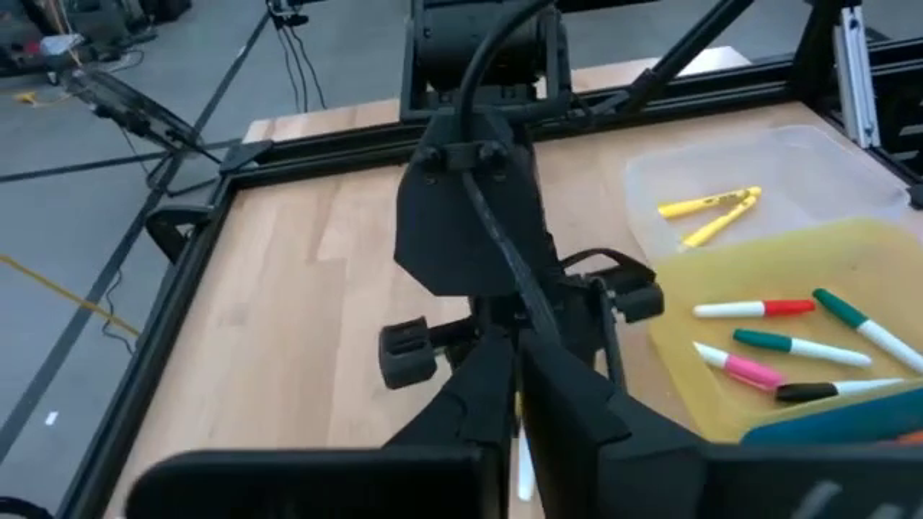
Q: Relative to the gripper, where exactly is the marker near x=789, y=345: left/right, above/below, ahead/behind? No need to be exact. Tell me briefly.
A: Move the gripper 23 centimetres to the right, 12 centimetres down and 21 centimetres forward.
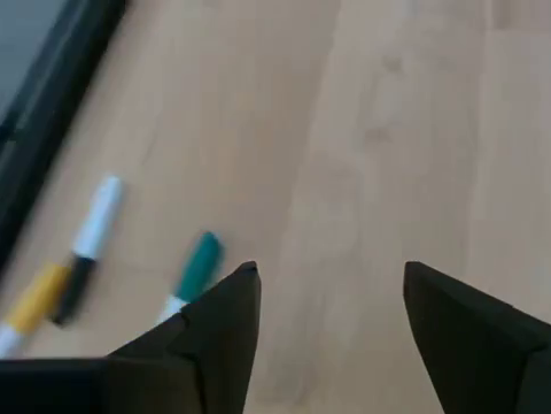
Q: Relative to the gripper, where exactly is the yellow cap: left/right, above/below, ahead/behind? No need to be exact. Tell me briefly.
A: Move the gripper 15 centimetres to the left, 6 centimetres down and 8 centimetres forward.
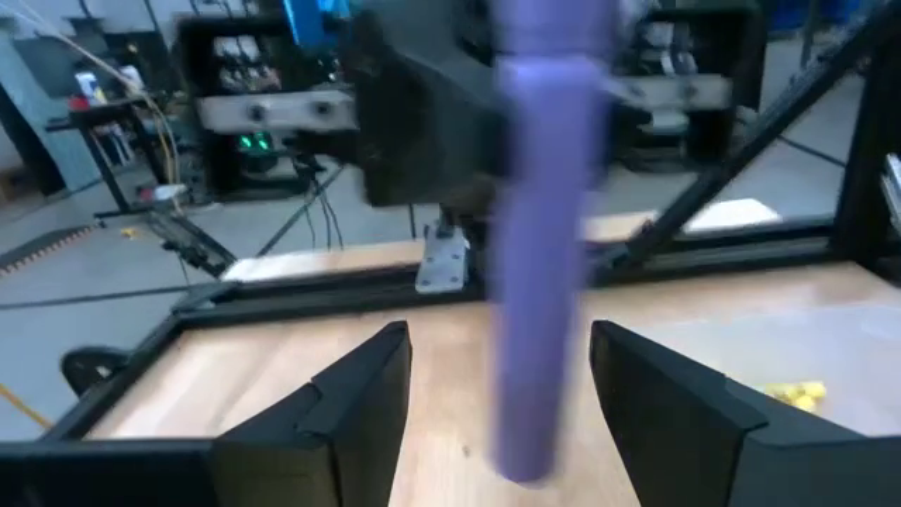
Q: Relative to the gripper, where exactly is the purple marker: left/right, above/below, ahead/behind? No need to be exact. Tell me briefly.
A: Move the gripper 1 centimetre to the right, 6 centimetres up and 1 centimetre back.
